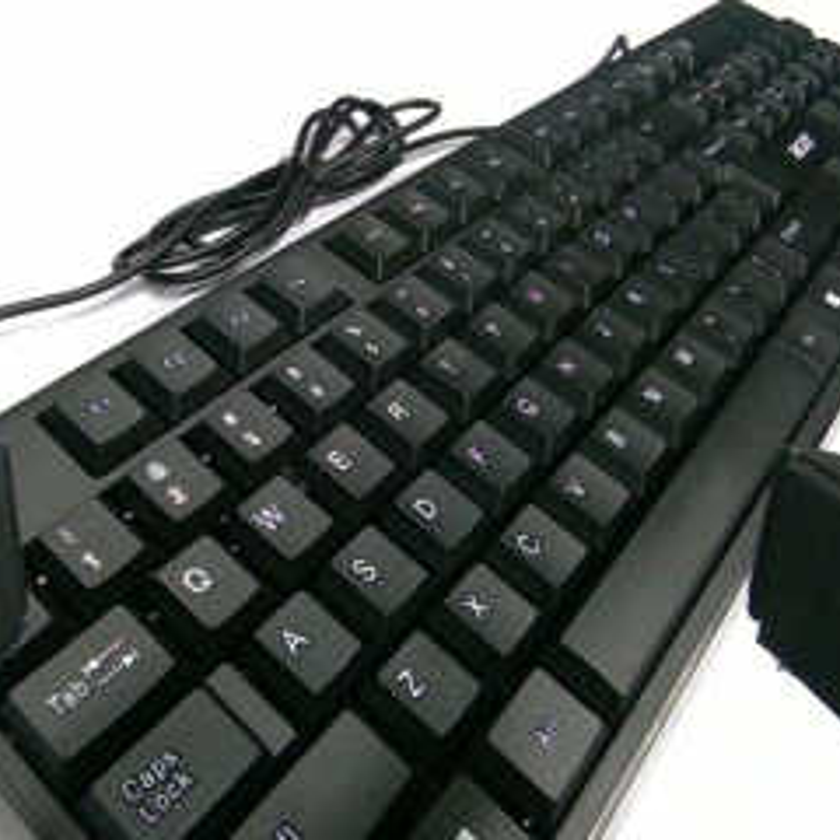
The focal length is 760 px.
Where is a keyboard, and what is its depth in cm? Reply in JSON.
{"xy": [386, 488], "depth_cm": 15.2}
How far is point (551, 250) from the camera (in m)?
0.212
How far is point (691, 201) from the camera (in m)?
0.234
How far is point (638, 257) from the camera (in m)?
0.216
